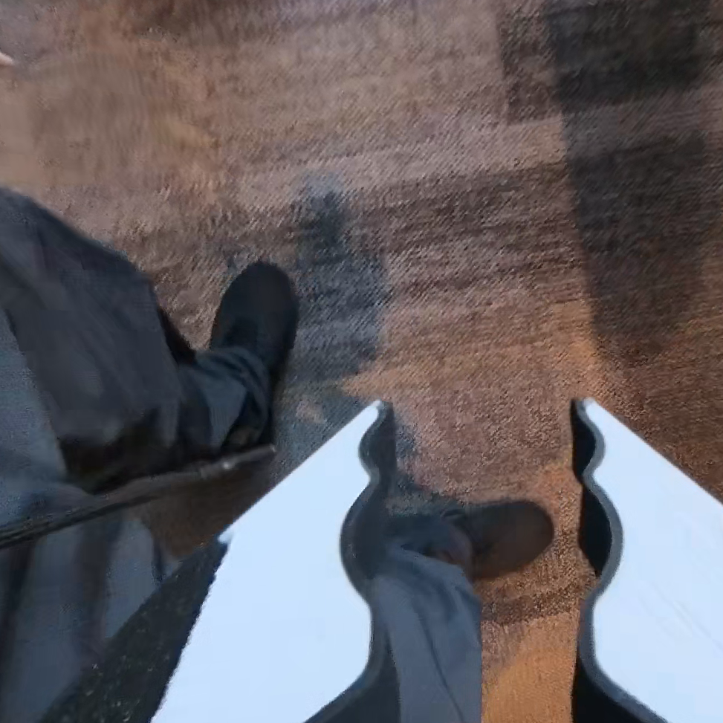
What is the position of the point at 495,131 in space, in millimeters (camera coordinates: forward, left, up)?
(915, -206, 320)

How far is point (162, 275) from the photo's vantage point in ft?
3.29

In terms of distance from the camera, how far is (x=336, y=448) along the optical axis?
0.385 feet

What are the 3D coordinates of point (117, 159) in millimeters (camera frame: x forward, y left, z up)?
(1012, 322, 265)

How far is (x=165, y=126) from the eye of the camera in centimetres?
99.9

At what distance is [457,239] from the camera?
0.93m

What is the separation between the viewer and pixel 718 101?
0.85 meters

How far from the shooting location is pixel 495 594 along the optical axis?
90.9 centimetres

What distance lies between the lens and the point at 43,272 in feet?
1.47

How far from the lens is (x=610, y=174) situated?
88.4cm

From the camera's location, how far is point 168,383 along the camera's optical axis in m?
0.57
